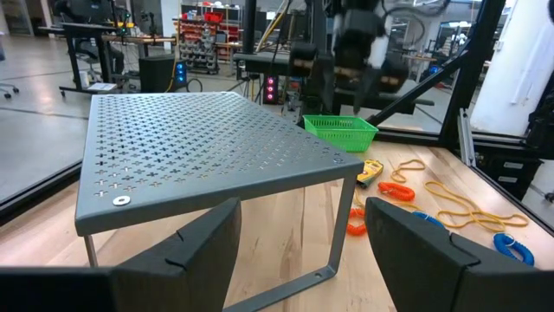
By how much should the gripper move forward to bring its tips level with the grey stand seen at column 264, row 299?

10.8 cm.

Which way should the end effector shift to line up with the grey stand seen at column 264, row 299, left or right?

Left, that's it.

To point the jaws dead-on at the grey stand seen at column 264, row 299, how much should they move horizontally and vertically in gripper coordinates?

It's 2.5 cm left and 16.1 cm down.

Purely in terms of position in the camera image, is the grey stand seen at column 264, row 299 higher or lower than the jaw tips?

The grey stand seen at column 264, row 299 is lower in the camera image.

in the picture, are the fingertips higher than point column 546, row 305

Yes.

